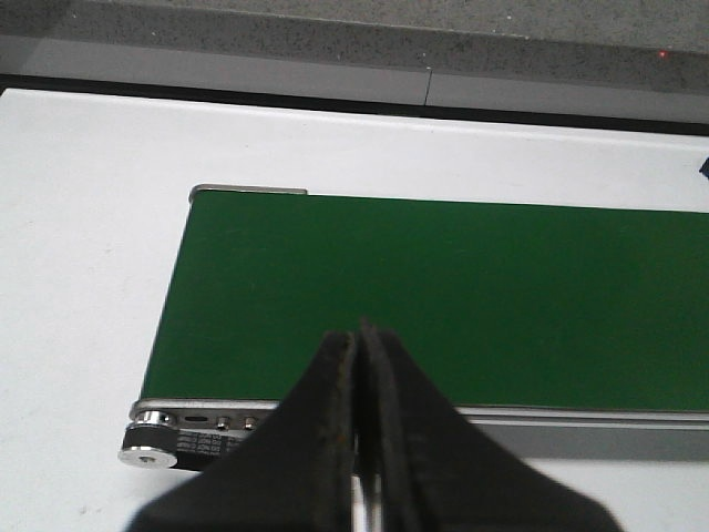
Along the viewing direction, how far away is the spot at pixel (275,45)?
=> 49.7 centimetres
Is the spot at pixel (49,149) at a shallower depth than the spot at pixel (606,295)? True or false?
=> false
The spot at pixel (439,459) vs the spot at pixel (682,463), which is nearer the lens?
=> the spot at pixel (439,459)
